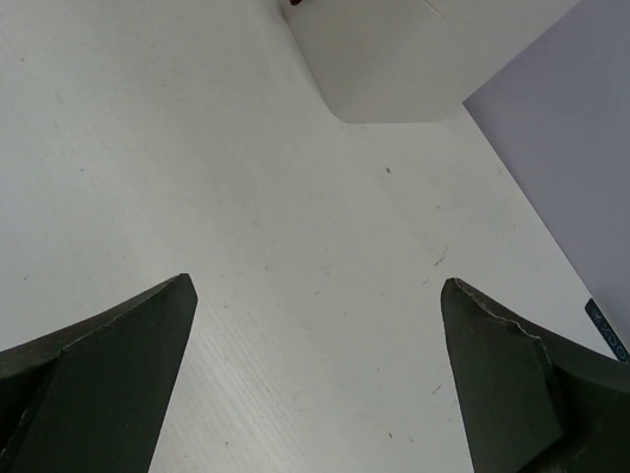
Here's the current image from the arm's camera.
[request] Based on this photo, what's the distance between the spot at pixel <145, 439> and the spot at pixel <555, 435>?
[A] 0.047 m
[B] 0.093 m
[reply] B
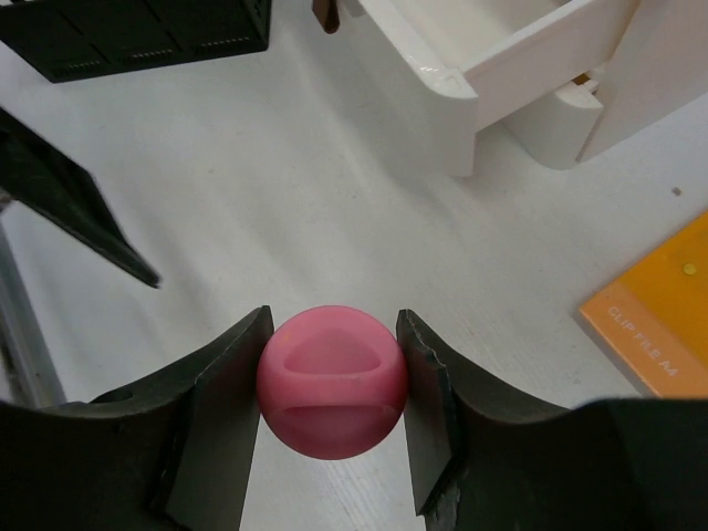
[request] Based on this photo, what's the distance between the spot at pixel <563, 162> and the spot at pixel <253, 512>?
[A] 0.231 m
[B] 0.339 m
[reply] B
